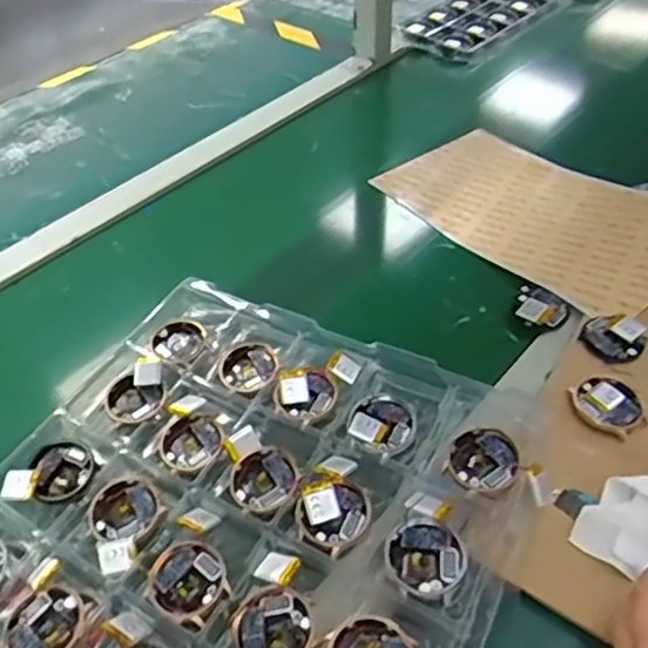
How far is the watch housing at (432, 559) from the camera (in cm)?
37.7
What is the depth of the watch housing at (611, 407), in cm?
45.9
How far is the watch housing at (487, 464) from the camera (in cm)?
41.2
